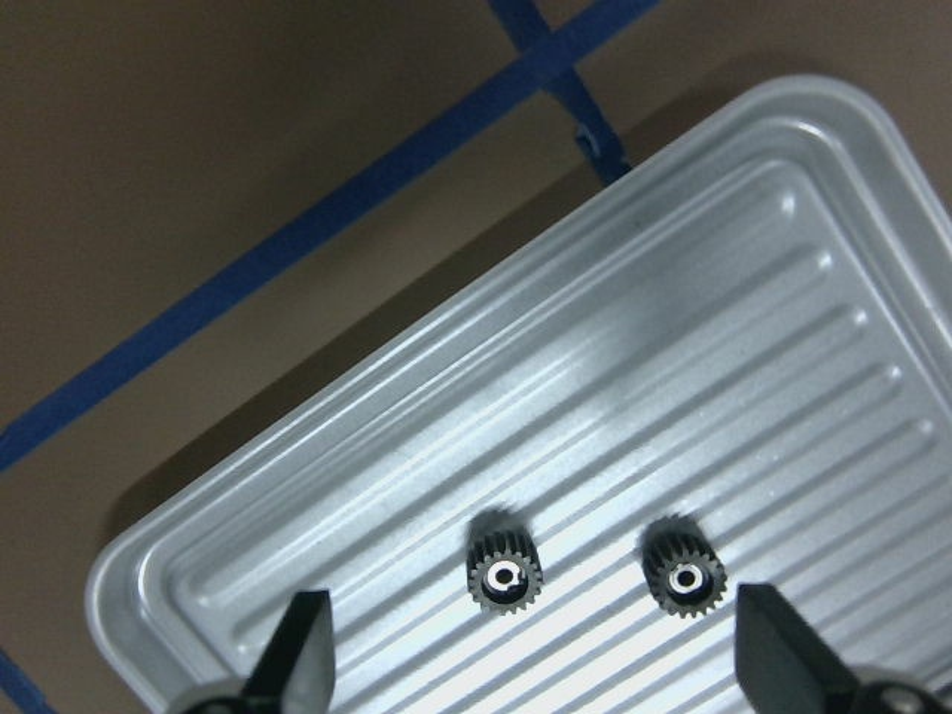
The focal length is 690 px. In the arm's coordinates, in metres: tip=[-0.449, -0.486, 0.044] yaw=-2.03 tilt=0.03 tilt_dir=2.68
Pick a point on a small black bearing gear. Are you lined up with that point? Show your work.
Small black bearing gear: at (686, 576)
Where the gripper would land: (521, 546)
Offset right in the picture ~ 0.048 m
Offset up in the picture ~ -0.011 m
Picture right, in the arm's axes = (cos(yaw), sin(yaw)) = (cos(-2.03), sin(-2.03)) = (-0.443, -0.896)
Picture up, in the arm's axes = (-sin(yaw), cos(yaw)) = (0.896, -0.443)
Move = offset right * picture right + offset up * picture up = 0.048 * (-0.443, -0.896) + (-0.011) * (0.896, -0.443) = (-0.031, -0.038) m
Goal = tip + move = (-0.449, -0.486) + (-0.031, -0.038) = (-0.480, -0.524) m
Distance to move = sqrt((-0.031)**2 + (-0.038)**2) = 0.049 m
Lined up (within 0.02 m)? 0.049 >= 0.02, so no
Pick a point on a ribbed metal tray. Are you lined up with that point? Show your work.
Ribbed metal tray: at (719, 348)
Where the gripper would land: (521, 546)
Offset right in the picture ~ 0.056 m
Offset up in the picture ~ 0.053 m
Picture right, in the arm's axes = (cos(yaw), sin(yaw)) = (cos(-2.03), sin(-2.03)) = (-0.443, -0.896)
Picture up, in the arm's axes = (-sin(yaw), cos(yaw)) = (0.896, -0.443)
Move = offset right * picture right + offset up * picture up = 0.056 * (-0.443, -0.896) + 0.053 * (0.896, -0.443) = (0.023, -0.074) m
Goal = tip + move = (-0.449, -0.486) + (0.023, -0.074) = (-0.426, -0.560) m
Distance to move = sqrt(0.023**2 + (-0.074)**2) = 0.077 m
Lined up (within 0.02 m)? 0.077 >= 0.02, so no
